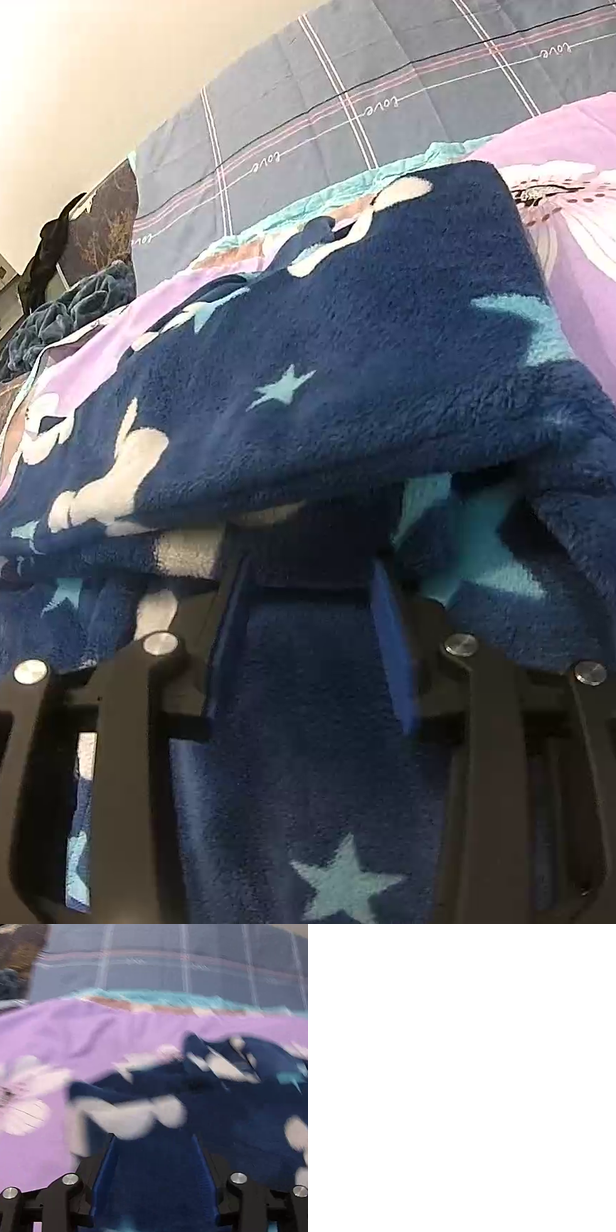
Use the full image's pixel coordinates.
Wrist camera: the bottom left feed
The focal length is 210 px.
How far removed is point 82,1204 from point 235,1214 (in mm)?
56

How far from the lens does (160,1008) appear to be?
649 millimetres

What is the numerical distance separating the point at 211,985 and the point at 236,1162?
74.4cm

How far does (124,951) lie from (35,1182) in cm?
79.6

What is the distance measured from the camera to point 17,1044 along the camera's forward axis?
39.4 cm

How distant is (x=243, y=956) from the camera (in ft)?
2.562

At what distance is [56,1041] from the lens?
43.3 cm

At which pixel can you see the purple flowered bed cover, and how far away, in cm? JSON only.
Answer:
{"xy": [27, 1039], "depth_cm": 40.9}

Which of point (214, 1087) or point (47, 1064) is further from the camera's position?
point (47, 1064)

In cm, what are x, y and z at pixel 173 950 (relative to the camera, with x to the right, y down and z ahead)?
(7.5, -50.7, 73.4)

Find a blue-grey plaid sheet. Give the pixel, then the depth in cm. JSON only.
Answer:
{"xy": [182, 957], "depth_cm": 73.9}

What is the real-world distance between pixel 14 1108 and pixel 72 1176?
0.877ft

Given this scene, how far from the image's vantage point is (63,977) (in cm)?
66.1

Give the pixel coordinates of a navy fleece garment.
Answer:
(244, 1109)

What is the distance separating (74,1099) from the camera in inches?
8.08

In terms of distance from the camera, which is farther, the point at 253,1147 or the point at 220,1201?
the point at 253,1147

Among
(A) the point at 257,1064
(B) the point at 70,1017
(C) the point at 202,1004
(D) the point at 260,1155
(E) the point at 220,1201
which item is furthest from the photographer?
(C) the point at 202,1004

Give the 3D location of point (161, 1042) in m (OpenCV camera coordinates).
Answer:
(0.020, -0.086, 0.521)

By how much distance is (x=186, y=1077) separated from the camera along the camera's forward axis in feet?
0.850

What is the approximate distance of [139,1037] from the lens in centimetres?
53.4
